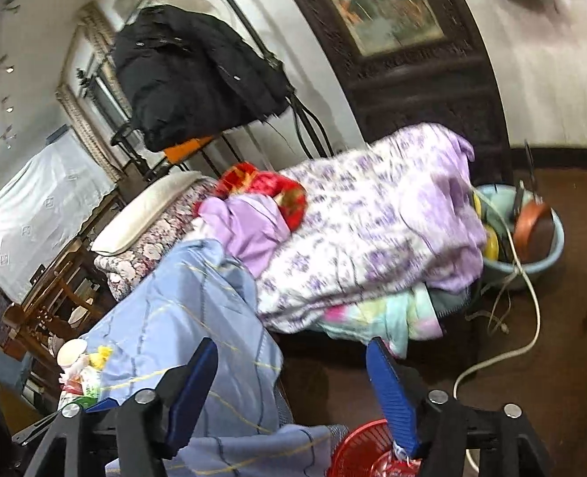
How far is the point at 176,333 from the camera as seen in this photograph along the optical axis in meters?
0.377

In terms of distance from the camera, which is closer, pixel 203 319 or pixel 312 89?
pixel 203 319

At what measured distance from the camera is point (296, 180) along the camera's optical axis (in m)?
1.071

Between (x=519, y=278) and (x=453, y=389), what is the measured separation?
1.109 ft

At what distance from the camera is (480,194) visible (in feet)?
2.146

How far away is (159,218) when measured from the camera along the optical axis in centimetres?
130.2

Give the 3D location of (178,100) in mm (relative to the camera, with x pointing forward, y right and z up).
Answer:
(799, -386, 482)

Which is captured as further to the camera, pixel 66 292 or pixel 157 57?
pixel 66 292

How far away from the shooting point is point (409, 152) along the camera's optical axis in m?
0.717

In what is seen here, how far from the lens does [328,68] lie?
3.803 feet

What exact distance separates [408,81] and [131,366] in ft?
3.774

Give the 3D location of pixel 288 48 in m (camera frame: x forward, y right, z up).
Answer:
(1.155, -0.024, 0.975)

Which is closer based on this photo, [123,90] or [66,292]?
[123,90]

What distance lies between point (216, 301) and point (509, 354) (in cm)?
73.6

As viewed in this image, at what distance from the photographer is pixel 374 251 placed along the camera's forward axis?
0.437 metres

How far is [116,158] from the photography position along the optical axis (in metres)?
2.560

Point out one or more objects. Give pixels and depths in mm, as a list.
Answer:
- sheet (185, 307): 449 mm

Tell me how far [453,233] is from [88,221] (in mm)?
3556
